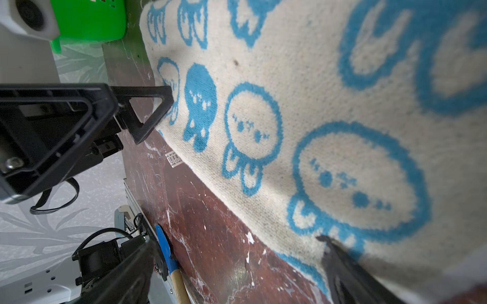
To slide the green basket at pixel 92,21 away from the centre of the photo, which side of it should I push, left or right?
right

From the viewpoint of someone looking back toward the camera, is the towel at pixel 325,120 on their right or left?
left

